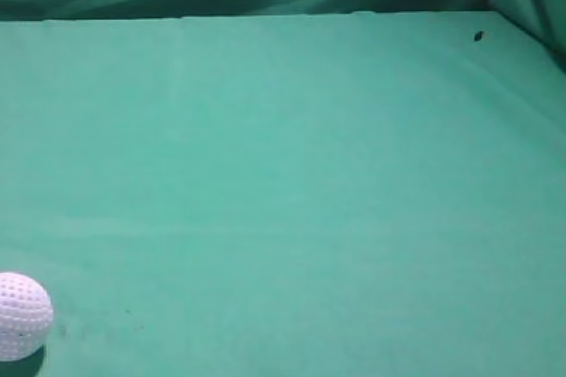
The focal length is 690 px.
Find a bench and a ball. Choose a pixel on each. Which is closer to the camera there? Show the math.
Bench: pixel (341, 222), depth: about 39.1 cm
Ball: pixel (9, 317), depth: about 29.3 cm
Depths: 29.3 < 39.1
Answer: ball
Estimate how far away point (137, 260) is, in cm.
37.0
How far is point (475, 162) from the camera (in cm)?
43.7
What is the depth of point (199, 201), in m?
0.41
